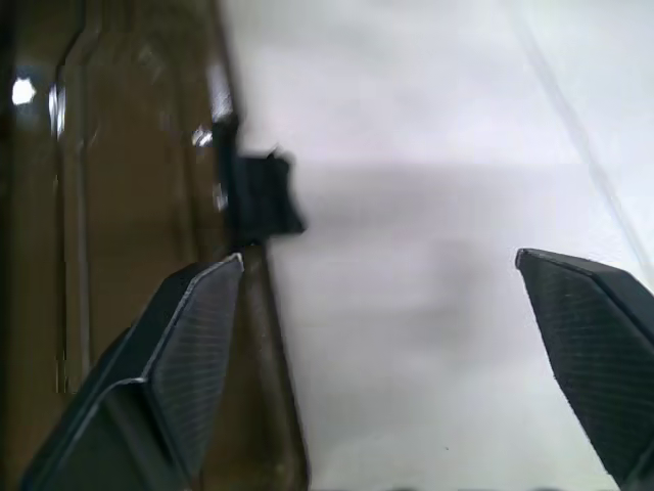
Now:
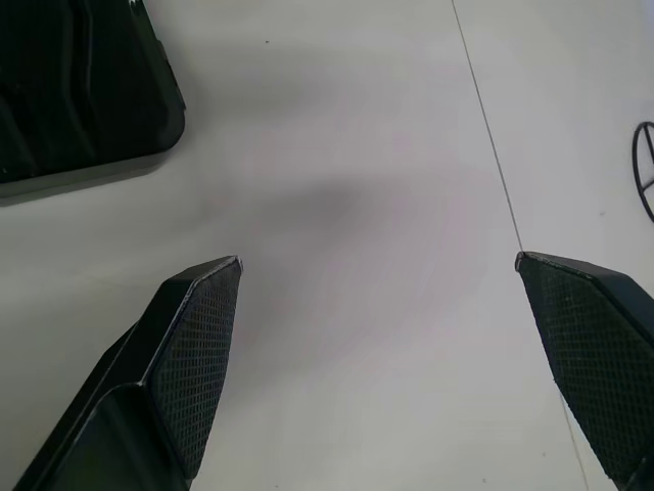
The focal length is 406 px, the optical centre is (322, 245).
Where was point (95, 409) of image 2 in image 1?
on the gripper
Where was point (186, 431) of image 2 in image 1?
on the gripper
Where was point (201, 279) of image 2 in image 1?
on the gripper
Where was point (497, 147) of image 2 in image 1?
out of view
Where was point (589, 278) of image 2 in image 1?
on the gripper
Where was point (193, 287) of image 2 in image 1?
on the gripper
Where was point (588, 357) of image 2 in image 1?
on the gripper
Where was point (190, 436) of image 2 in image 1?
on the gripper
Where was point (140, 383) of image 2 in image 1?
on the gripper
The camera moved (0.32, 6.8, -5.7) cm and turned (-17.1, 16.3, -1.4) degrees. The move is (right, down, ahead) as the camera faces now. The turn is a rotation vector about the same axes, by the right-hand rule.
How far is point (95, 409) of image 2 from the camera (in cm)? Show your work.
Match in image 1: it moves with the camera, so can't triangulate
Depth by eye ≈ 5.3 cm
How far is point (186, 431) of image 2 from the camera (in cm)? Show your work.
Match in image 1: it moves with the camera, so can't triangulate
Depth by eye ≈ 6.6 cm
